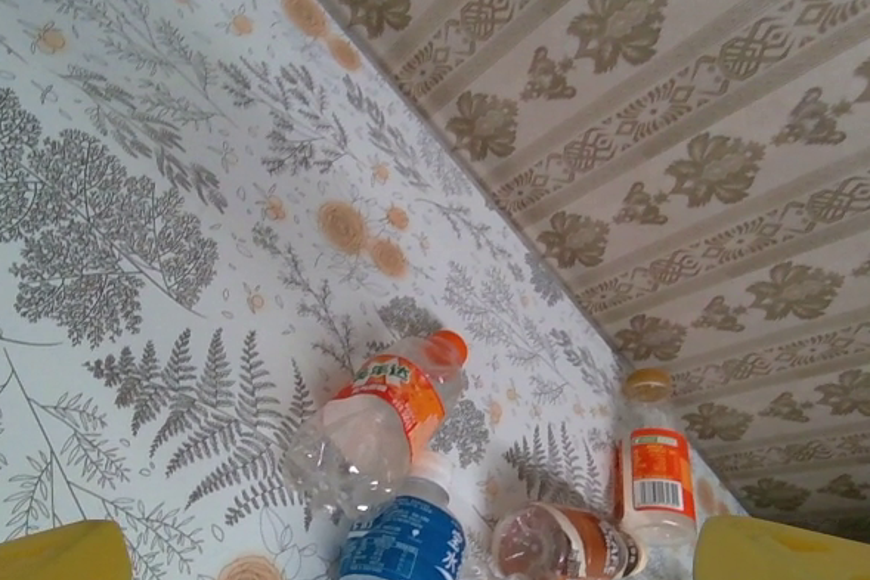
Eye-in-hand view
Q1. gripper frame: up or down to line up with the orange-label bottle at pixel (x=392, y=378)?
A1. Down.

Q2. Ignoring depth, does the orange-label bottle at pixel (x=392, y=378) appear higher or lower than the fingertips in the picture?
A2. Higher.

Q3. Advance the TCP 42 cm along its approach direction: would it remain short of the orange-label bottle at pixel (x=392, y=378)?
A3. No.

